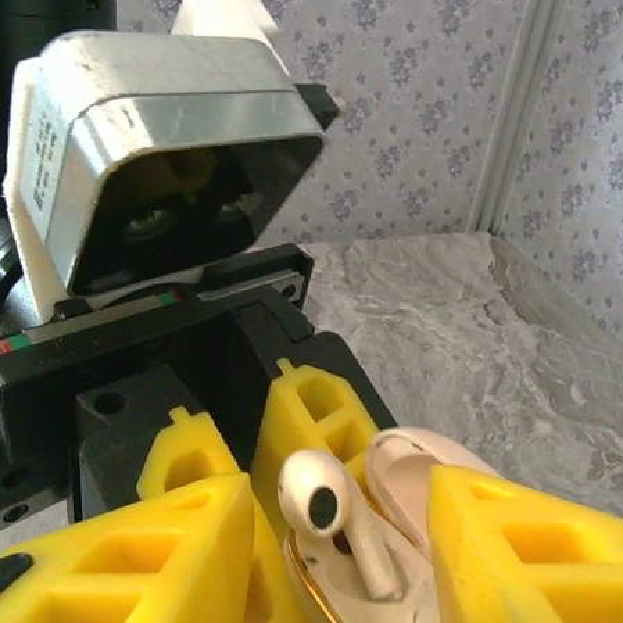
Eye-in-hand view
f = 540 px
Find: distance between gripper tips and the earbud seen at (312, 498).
0.2 in
